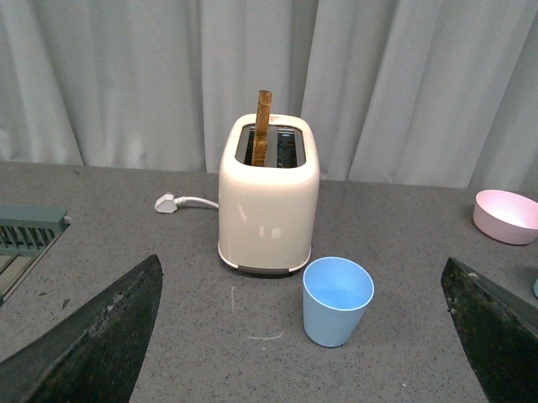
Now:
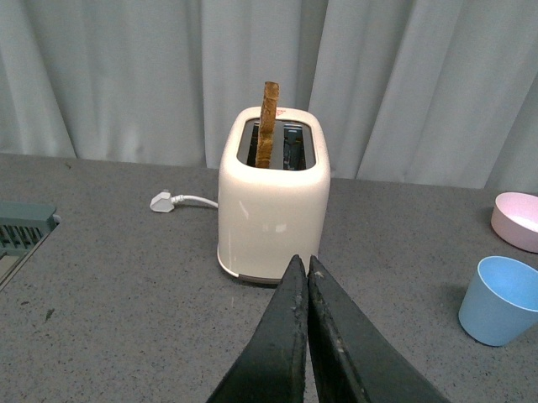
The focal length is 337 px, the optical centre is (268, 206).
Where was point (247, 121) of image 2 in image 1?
[244, 126]
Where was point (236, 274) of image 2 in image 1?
[236, 266]
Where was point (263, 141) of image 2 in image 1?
[258, 142]
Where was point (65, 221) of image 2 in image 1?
[75, 222]
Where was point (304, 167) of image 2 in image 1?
[296, 165]
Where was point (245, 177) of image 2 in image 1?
[242, 176]
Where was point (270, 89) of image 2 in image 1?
[263, 96]
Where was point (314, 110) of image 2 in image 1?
[306, 116]
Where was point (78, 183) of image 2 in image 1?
[86, 188]
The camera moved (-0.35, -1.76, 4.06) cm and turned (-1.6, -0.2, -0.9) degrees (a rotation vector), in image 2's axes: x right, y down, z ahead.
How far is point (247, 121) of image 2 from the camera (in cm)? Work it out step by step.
Match in image 1: (244, 126)
Lens distortion: small
Corrected for the turn = (244, 126) rotated by (1.6, 0.2, 0.9) degrees = (246, 116)
Shift in y = 116 − 121 = -5 px, too small to triangulate
Estimated depth ≈ 45.5 cm
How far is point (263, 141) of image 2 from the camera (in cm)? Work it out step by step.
Match in image 1: (258, 142)
Lens distortion: small
Corrected for the turn = (258, 142) rotated by (1.6, 0.2, 0.9) degrees = (260, 132)
Shift in y = 132 − 141 = -9 px, too small to triangulate
Estimated depth ≈ 35.1 cm
